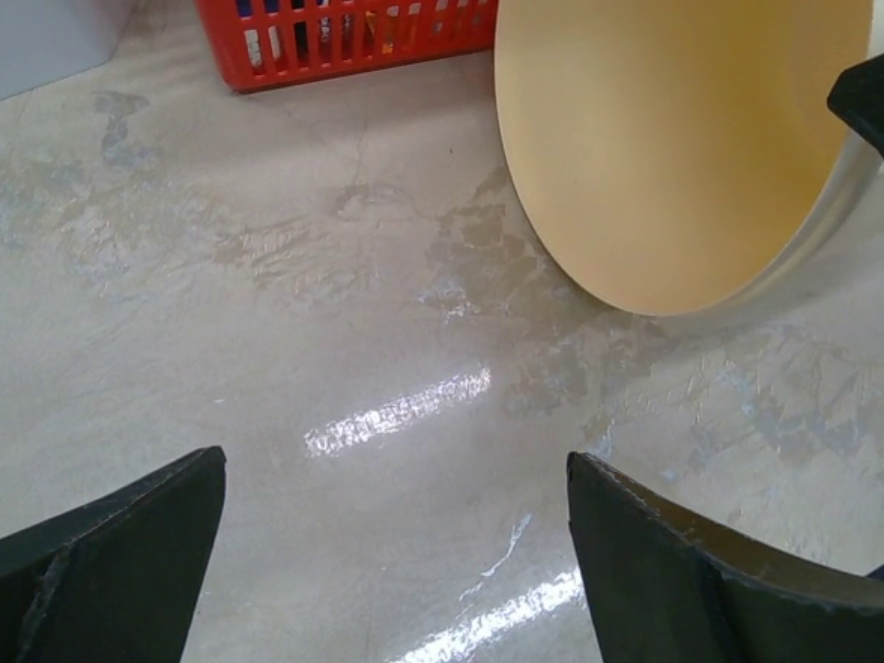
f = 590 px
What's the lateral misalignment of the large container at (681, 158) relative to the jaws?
14.3cm to the right.

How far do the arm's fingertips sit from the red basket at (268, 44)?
~29.7cm.

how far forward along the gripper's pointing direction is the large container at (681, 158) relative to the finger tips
~20.2cm.

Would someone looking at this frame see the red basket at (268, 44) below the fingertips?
No.

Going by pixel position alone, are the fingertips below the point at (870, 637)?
No.

